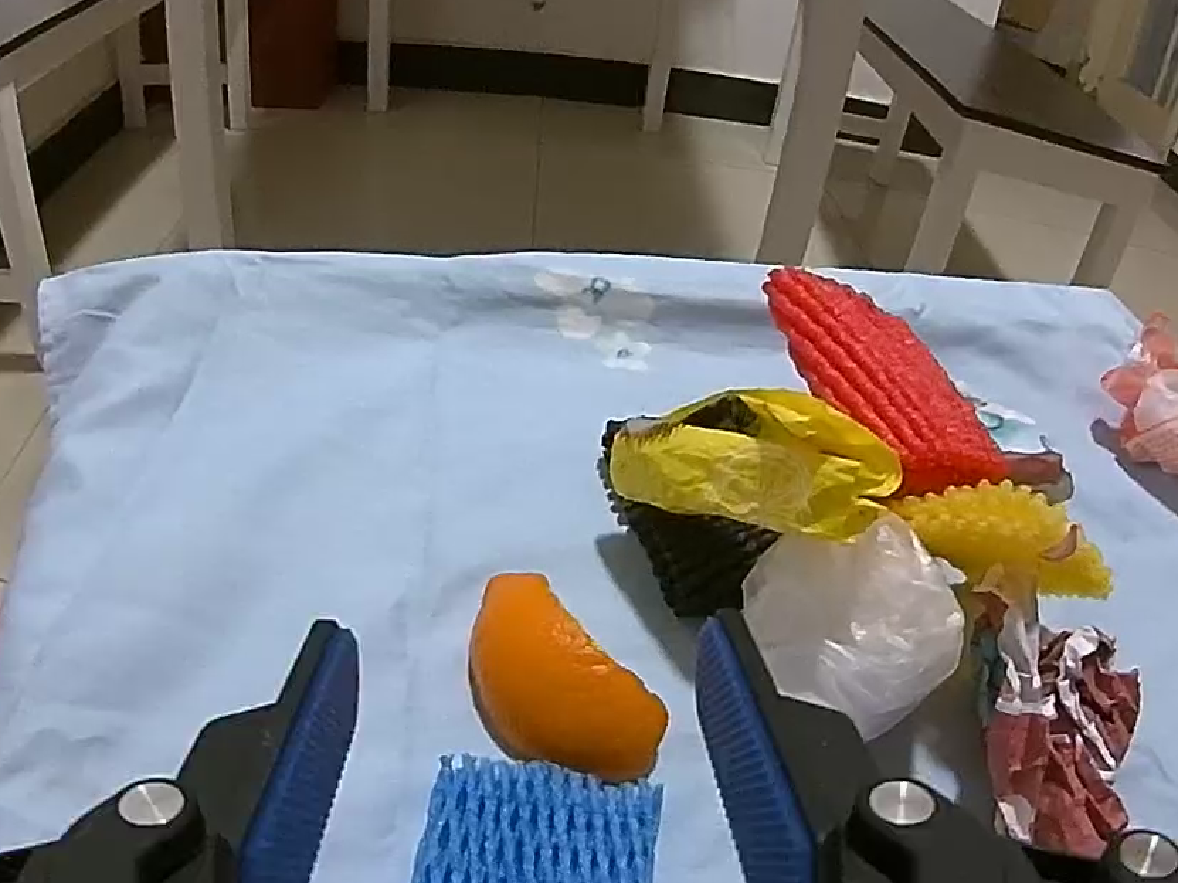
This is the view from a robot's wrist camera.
The yellow bag near (771, 459) is the target; the vertical direction the white plastic bag near (858, 627) needs to travel in the image is up.
In this photo, the way the light blue cloth near (282, 441) must go, left or right, to reach the yellow bag near (771, 459) is right.
Horizontal move in the image needed to bring the light blue cloth near (282, 441) to the white plastic bag near (858, 627): right.
the on-screen vertical direction for getting the white plastic bag near (858, 627) to the light blue cloth near (282, 441) is up
